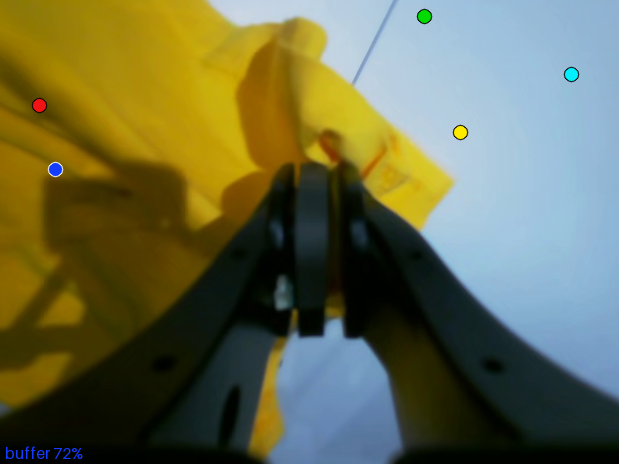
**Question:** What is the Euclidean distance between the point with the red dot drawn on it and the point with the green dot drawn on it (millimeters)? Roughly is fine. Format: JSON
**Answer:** {"result_mm": 185}

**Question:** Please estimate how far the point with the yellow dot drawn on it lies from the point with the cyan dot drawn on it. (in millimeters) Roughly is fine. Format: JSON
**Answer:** {"result_mm": 89}

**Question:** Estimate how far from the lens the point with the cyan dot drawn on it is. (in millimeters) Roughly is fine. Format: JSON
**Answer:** {"result_mm": 244}

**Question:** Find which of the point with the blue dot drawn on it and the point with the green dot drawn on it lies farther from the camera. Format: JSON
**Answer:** {"result": "point with the green dot drawn on it"}

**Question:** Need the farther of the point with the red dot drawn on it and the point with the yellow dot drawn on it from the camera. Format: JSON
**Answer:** {"result": "point with the yellow dot drawn on it"}

